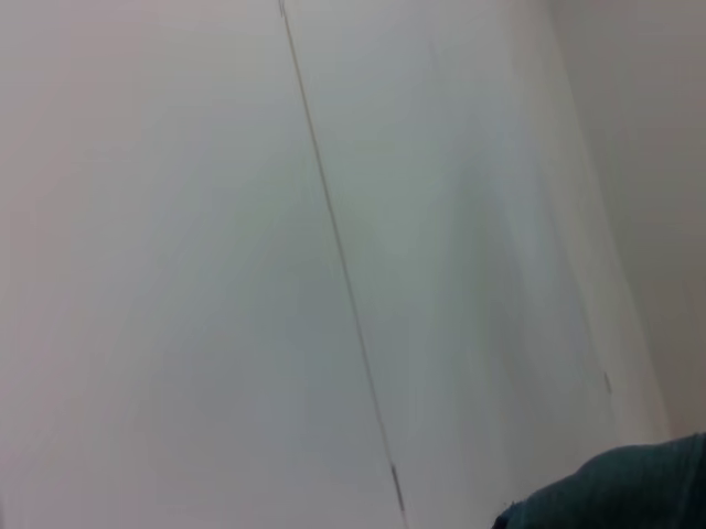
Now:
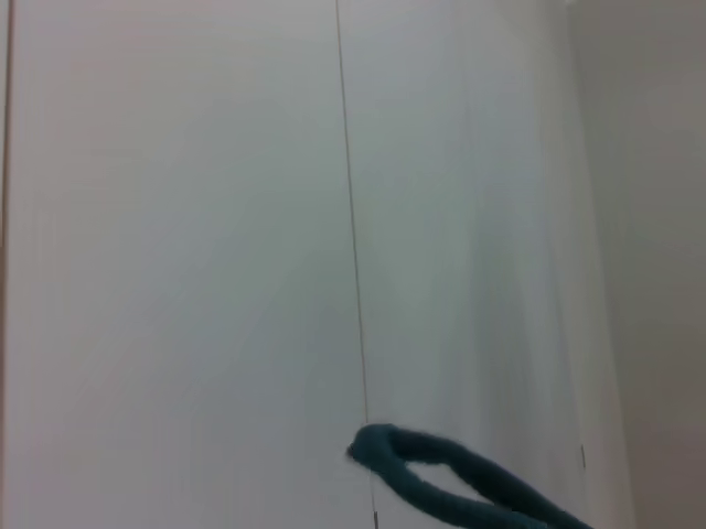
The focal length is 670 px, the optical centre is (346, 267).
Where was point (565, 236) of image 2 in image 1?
[558, 165]
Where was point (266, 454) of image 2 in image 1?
[266, 421]
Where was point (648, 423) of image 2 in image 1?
[671, 339]
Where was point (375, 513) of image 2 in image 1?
[393, 466]
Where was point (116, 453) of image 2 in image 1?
[108, 440]
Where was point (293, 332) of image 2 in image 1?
[277, 299]
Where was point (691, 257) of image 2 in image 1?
[690, 165]
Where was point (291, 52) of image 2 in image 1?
[232, 19]
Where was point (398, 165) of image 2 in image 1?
[366, 118]
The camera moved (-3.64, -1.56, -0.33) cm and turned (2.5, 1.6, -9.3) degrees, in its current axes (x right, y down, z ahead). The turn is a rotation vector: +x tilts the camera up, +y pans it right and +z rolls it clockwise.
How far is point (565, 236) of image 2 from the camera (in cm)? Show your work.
In image 1: (558, 165)
Lens distortion: small
Without the rotation = (558, 165) rotated by (-2.5, -1.6, 9.3) degrees = (548, 229)
Parallax in x = 548 - 565 = -17 px
Pixels from centre = 548 - 346 = 202 px
Depth = (focal length * move right - pixels from centre * move ahead) / parallax = (670 * (-3.64) - 202 * (-0.33)) / (-17) = (-2438.8 - (-66.66)) / (-17) = -2372.14 / (-17) = 139.5 cm
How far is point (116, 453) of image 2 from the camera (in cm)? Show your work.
In image 1: (108, 440)
Lens distortion: small
Without the rotation = (108, 440) rotated by (-2.5, -1.6, 9.3) degrees = (56, 430)
Parallax in x = 56 - 116 = -60 px
Pixels from centre = 56 - 346 = -290 px
Depth = (focal length * move right - pixels from centre * move ahead) / parallax = (670 * (-3.64) - (-290) * (-0.33)) / (-60) = (-2438.8 - 95.7) / (-60) = -2534.5 / (-60) = 42.2 cm
